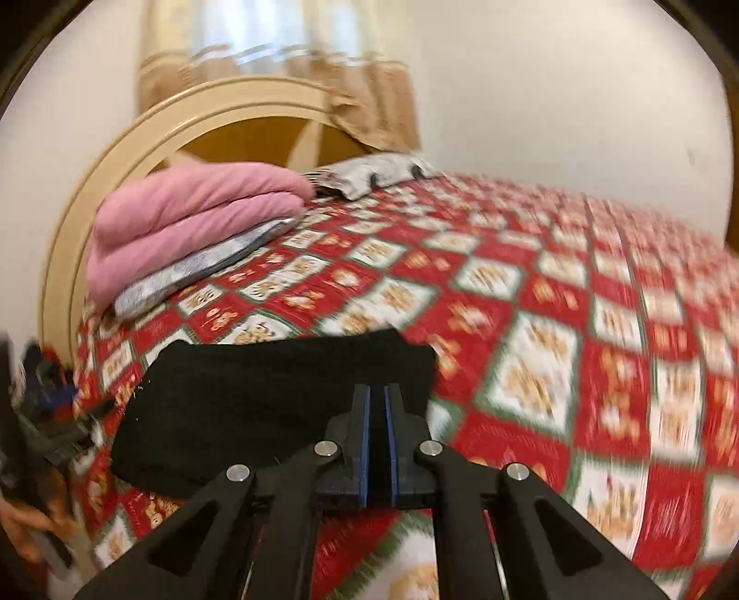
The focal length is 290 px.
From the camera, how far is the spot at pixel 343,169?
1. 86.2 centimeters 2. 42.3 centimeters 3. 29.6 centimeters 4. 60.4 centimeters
1.
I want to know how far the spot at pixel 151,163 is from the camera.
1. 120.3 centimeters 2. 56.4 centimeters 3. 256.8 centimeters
2.
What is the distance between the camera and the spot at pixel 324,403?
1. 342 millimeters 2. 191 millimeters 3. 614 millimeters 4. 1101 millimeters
2.
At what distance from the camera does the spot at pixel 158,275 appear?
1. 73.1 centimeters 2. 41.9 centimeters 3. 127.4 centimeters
2.
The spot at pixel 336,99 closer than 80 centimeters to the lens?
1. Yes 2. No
2.
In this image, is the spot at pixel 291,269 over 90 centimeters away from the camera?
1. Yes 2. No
2.
